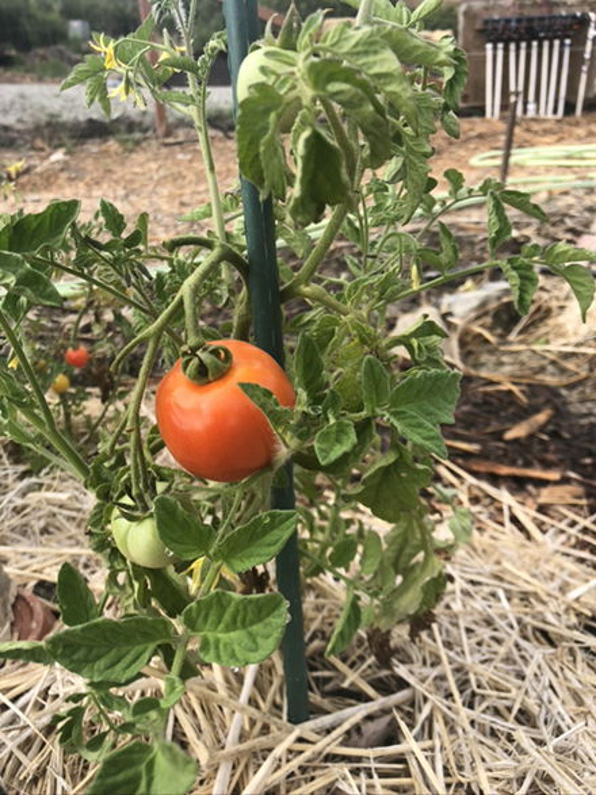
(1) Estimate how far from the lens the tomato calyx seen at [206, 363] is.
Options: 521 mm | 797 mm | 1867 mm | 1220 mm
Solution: 521 mm
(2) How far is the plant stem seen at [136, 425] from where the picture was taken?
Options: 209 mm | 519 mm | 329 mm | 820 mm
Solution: 519 mm
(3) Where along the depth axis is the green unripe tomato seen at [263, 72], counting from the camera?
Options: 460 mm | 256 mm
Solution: 460 mm
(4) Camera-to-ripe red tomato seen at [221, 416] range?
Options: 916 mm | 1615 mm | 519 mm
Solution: 519 mm
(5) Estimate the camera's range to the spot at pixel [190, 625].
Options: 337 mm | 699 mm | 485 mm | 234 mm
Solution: 485 mm
